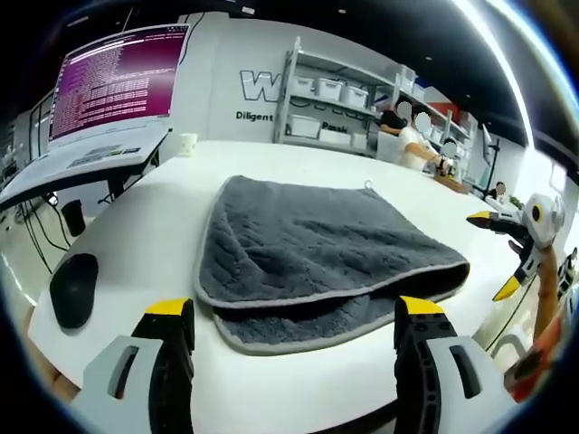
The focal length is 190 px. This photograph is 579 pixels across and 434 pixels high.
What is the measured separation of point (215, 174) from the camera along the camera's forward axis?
454 mm

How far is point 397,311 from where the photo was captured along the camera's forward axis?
0.097m

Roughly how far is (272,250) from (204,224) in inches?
4.94

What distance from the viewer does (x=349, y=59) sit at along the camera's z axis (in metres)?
2.147

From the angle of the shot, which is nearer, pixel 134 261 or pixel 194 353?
pixel 194 353

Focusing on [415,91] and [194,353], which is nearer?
[194,353]

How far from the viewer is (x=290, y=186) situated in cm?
42.5

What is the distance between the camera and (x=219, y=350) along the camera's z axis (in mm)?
111

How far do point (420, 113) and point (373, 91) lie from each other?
5.605ft

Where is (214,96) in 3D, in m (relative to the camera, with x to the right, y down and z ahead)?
(-1.071, -1.640, 2.073)

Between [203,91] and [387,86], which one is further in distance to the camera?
[387,86]

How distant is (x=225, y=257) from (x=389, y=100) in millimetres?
3223

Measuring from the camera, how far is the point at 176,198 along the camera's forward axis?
0.307 m

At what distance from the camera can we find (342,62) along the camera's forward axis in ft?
5.723

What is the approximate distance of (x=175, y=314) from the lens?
75 mm

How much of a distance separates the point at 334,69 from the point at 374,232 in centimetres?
276.3

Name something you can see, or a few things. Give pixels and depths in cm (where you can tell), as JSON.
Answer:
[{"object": "grey towel", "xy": [317, 244]}, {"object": "white worktop", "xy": [136, 244], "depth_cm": 18.3}, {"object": "monitor", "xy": [113, 83]}, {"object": "black mouse", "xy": [72, 287]}, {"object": "white cup", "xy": [187, 144], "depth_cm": 56.5}]

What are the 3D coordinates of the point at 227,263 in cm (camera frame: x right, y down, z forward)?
(-6.1, 4.3, 16.6)
